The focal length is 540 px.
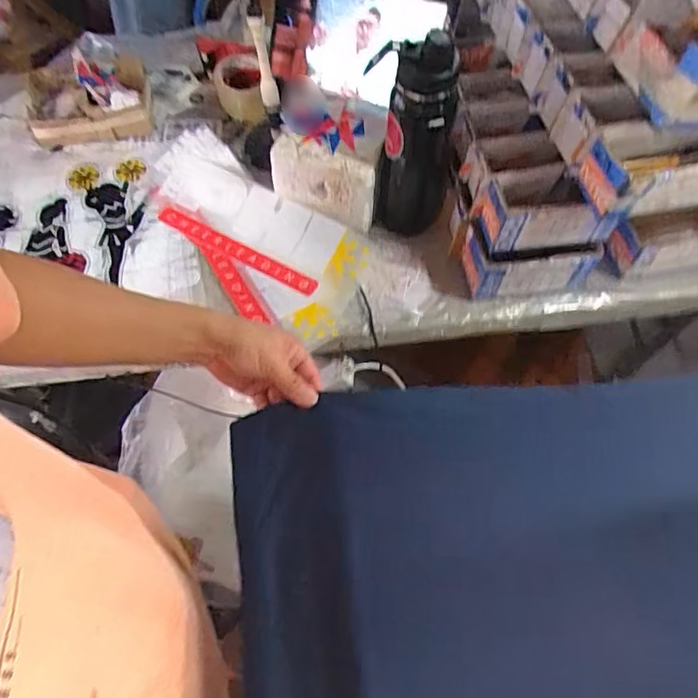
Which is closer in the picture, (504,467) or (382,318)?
(504,467)

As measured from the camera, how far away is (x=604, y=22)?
59.3cm

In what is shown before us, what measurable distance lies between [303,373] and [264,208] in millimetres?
342

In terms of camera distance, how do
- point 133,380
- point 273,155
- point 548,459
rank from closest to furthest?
point 548,459, point 273,155, point 133,380

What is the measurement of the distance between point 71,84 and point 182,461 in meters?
0.688

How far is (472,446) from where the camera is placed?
1.614ft

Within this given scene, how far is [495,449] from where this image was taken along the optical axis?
0.487 m

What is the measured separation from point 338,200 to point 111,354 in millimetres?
399

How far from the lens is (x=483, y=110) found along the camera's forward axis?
72.5cm

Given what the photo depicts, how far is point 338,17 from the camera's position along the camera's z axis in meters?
0.733

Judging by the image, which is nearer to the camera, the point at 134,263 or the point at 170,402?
the point at 134,263

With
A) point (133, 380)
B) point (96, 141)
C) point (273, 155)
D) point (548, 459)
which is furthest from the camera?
point (133, 380)

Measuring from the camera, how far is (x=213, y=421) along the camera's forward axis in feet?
3.617

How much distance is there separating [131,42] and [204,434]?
95.8 cm

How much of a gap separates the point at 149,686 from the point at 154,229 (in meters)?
0.608

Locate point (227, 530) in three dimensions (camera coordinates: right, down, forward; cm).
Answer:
(-23.2, 34.5, 103.5)

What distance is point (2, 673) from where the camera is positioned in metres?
0.228

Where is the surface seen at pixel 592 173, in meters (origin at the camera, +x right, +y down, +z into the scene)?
(0.273, -0.196, 0.599)

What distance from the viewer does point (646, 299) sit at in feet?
2.463

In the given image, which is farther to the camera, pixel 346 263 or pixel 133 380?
pixel 133 380

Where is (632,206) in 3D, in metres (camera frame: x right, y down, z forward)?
(0.301, -0.152, 0.570)

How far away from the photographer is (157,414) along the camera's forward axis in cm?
103.0

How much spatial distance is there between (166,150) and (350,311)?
1.313 feet
